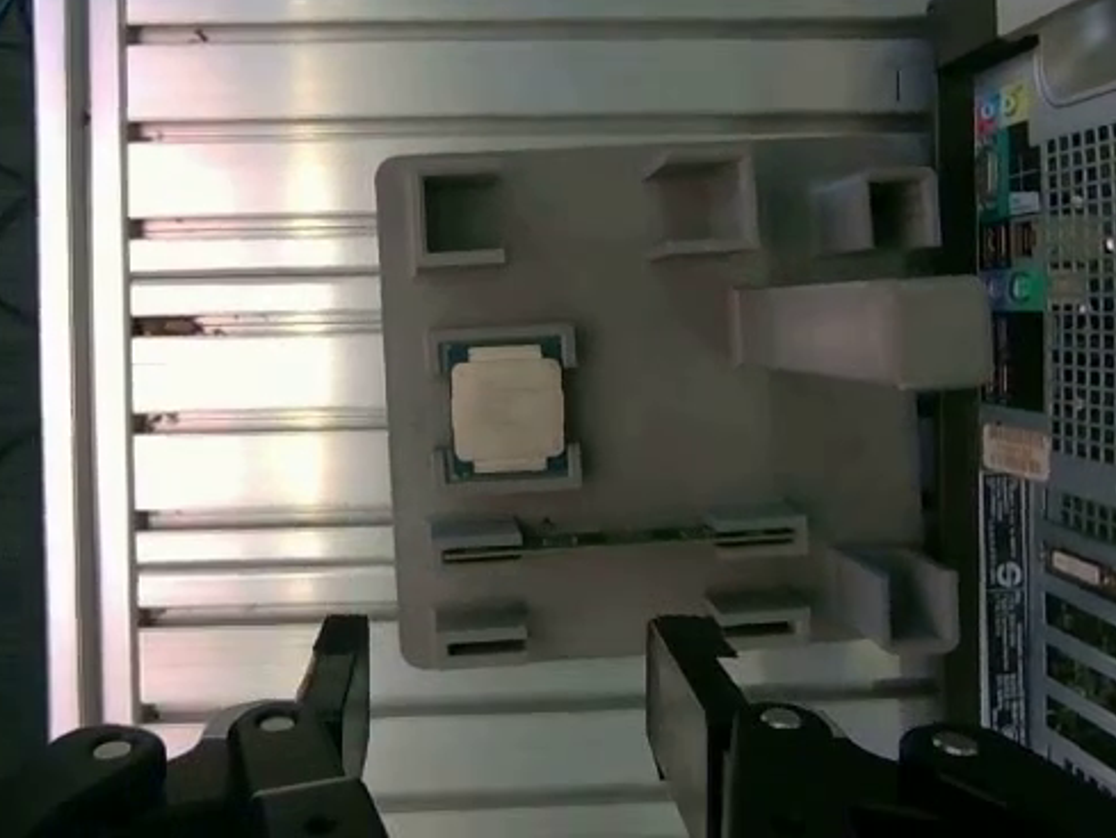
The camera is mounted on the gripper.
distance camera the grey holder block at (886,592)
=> About 0.33 meters.
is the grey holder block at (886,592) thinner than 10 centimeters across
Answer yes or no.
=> Yes
